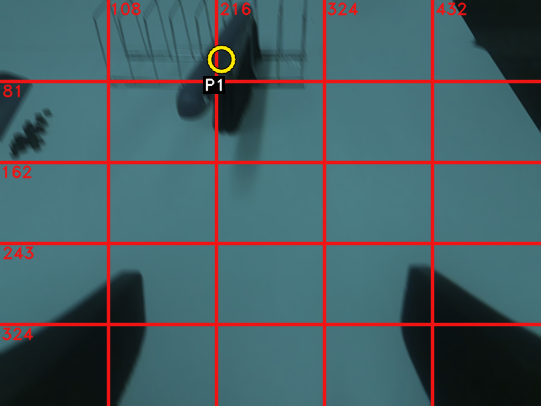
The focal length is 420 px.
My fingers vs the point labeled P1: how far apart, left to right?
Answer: Left: 4.5 centimetres
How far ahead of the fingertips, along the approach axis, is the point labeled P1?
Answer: 37.9 centimetres
